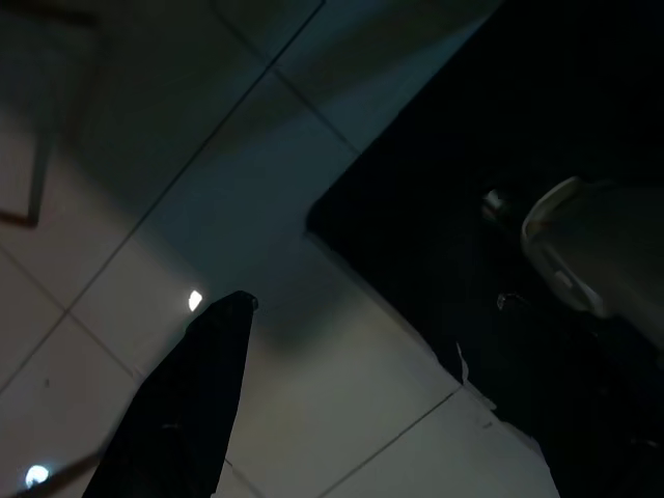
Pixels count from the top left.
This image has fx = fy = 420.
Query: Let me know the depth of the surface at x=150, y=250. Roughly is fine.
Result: It's 75 cm away.
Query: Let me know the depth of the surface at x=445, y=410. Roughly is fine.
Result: It's 72 cm away.
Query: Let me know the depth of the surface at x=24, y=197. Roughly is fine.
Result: It's 78 cm away.
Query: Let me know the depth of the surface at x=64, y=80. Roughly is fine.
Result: It's 78 cm away.
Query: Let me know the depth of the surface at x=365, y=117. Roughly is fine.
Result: It's 65 cm away.
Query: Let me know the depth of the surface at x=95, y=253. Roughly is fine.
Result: It's 77 cm away.
